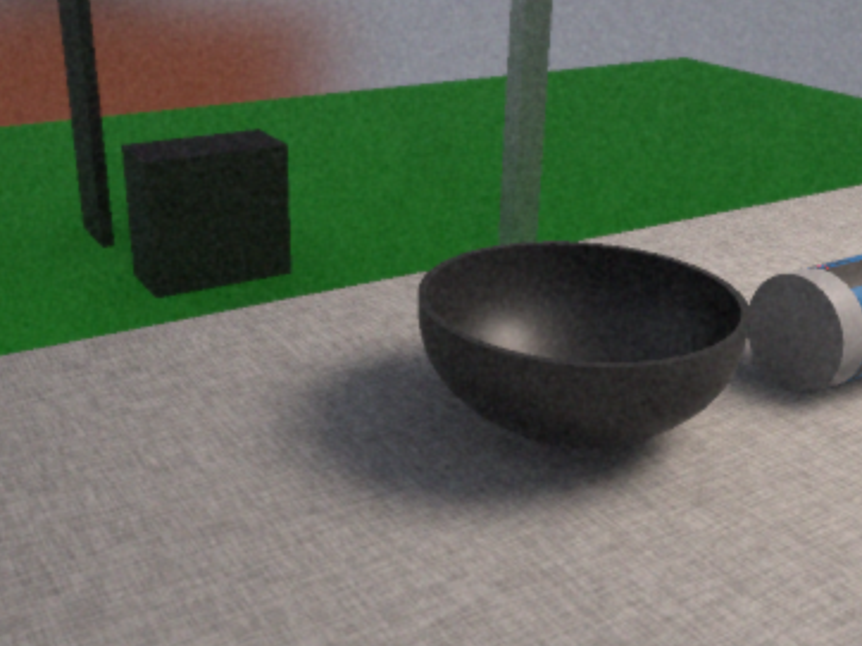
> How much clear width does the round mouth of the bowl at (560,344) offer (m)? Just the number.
0.13
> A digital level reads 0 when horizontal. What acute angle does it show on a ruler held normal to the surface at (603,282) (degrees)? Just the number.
13
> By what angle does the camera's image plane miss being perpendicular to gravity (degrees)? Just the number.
66
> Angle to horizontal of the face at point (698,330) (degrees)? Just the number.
67
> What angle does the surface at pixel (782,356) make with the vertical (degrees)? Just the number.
0
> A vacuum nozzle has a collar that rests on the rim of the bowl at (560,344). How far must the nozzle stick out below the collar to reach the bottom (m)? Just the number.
0.05
